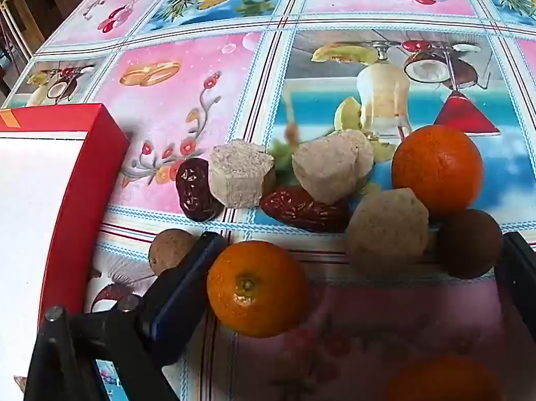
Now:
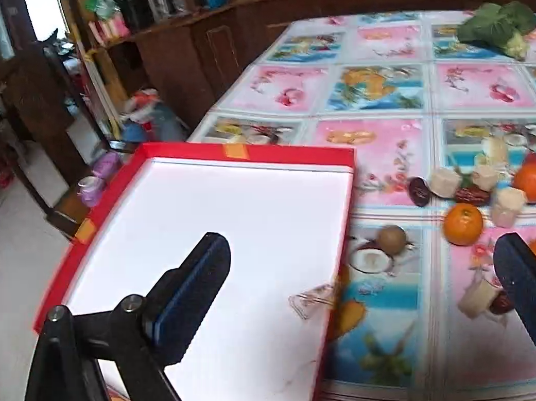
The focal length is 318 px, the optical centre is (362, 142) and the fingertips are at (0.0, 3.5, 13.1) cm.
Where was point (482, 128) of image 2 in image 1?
[366, 47]
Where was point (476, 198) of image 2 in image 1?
[303, 218]
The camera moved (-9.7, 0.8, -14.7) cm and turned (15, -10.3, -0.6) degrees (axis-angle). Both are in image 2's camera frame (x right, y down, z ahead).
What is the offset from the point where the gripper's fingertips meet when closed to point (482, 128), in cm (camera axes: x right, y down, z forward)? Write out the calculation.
Same point in image 1: (366, 47)
Lens distortion: too large to triangulate
Depth: about 33.3 cm
Right of the camera: about 13.3 cm
Down from the camera: about -1.5 cm
Offset = (right, down, depth) - fingertips = (13.3, -1.5, 33.3) - (0.0, 3.5, 13.1) = (13.3, -5.0, 20.2) cm
If I closed now, would that point be between the fingertips? no
